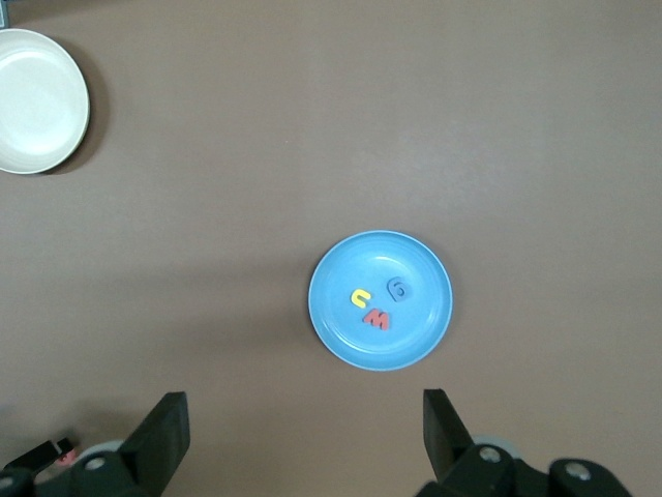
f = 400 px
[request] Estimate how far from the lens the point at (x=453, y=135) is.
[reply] Close to 0.548 m.
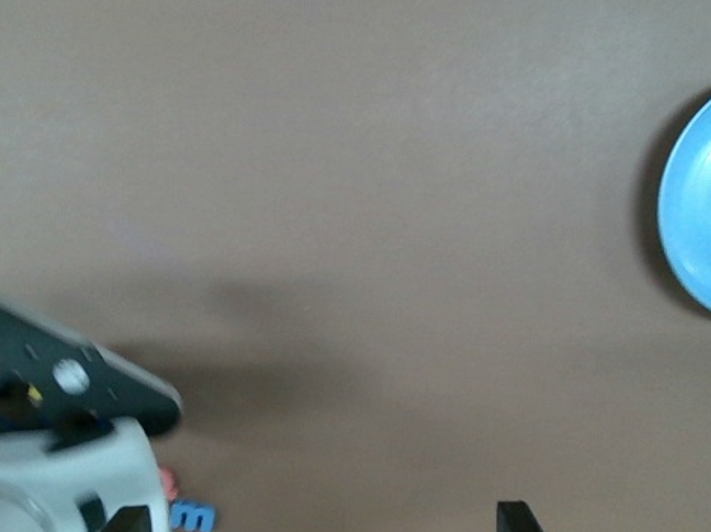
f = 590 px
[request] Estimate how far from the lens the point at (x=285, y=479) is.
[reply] Close to 0.496 m.
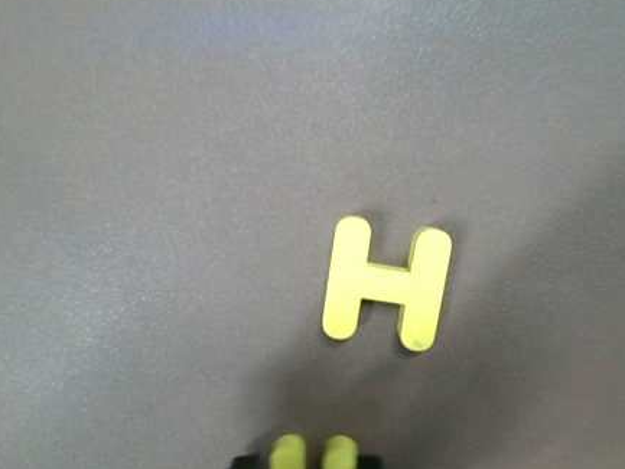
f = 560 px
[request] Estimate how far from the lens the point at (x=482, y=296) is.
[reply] Close to 0.147 m.
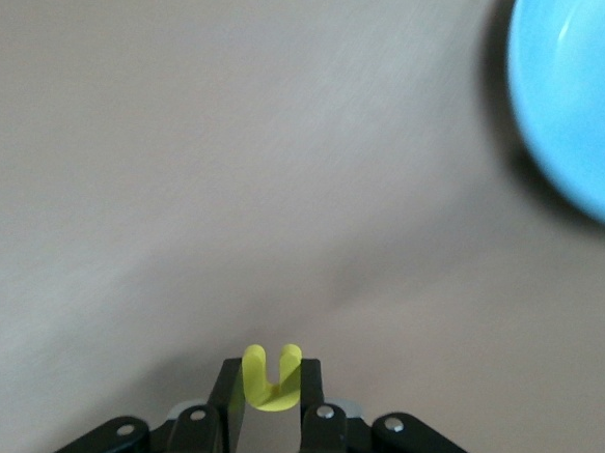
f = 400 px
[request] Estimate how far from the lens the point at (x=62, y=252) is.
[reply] Close to 0.233 m.
